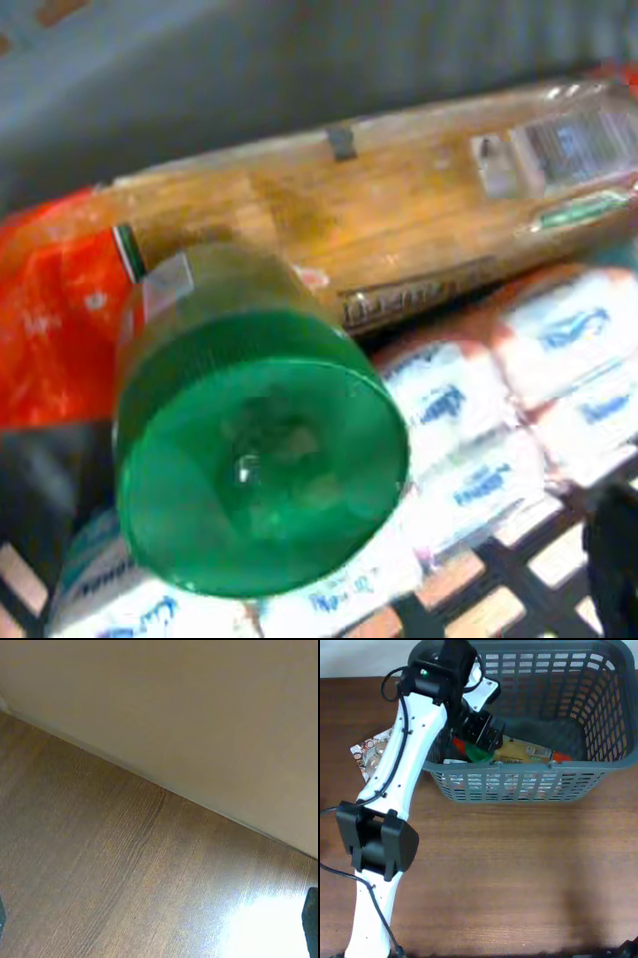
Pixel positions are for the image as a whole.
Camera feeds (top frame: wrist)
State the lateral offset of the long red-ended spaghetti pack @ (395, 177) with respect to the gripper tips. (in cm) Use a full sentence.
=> Lining my fingers up with the long red-ended spaghetti pack @ (395, 177) takes a sideways move of 3.5 cm right.
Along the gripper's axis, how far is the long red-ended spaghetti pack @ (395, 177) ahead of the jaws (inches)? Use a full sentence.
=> Looking down the gripper's axis, the fingertips are behind the long red-ended spaghetti pack @ (395, 177) by 4.7 in.
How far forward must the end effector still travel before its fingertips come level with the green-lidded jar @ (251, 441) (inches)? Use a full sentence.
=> The axial distance from the jaws to the green-lidded jar @ (251, 441) is 0.5 in.
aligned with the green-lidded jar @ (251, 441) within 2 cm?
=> Yep.
